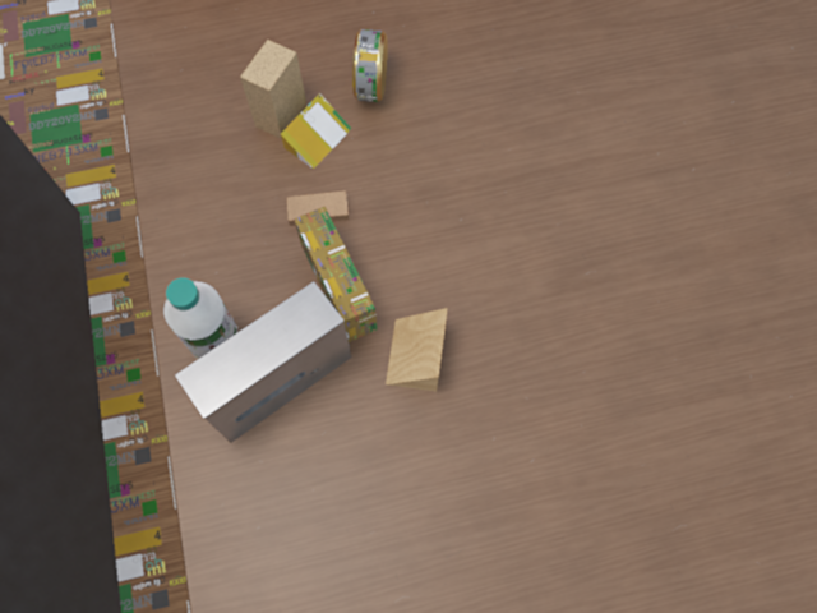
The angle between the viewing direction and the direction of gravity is 21 deg.
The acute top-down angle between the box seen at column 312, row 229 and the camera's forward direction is 25 deg.
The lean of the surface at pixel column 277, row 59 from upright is 90 deg.
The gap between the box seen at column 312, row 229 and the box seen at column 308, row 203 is 1.6 centimeters.
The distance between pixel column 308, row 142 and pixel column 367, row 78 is 10.6 centimeters.
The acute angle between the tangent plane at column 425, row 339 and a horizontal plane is 45 deg.
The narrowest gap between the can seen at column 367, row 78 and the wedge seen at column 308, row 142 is 2.9 centimeters.
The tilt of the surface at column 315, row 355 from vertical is 0 deg.
